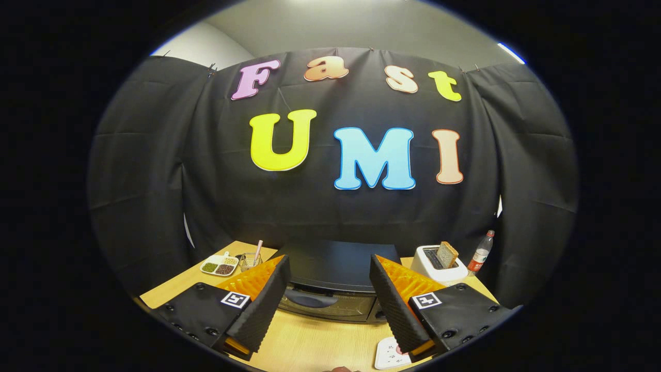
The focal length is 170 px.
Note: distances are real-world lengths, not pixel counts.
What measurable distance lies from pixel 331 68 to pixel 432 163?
0.737 m

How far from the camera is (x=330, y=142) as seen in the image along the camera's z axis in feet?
2.181

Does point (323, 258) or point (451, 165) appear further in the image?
point (451, 165)

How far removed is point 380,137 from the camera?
0.652 m

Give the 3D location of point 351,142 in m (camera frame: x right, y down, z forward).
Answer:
(0.068, -0.216, 0.659)

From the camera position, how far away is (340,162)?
669 millimetres

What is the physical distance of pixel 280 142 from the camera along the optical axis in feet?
2.212

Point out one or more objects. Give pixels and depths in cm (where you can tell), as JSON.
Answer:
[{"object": "glass", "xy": [250, 260]}, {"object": "black toaster oven", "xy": [330, 281], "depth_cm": 28.7}, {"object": "wooden table", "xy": [310, 343]}, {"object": "bottle", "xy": [480, 254]}, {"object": "white pop-up toaster", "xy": [436, 263], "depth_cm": 35.0}]

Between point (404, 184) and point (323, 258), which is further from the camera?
point (404, 184)

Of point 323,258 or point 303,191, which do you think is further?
point 303,191

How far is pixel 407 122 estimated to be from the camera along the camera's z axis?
2.100 feet

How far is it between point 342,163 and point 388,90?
0.475 m

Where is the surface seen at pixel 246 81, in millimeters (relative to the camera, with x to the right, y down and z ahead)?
(-521, -719, 655)

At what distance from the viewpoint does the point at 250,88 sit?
0.658m

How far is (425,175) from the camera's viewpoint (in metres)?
0.654

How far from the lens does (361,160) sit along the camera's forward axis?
0.663m

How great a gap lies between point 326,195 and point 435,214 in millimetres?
516

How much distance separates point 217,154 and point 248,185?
0.289 meters
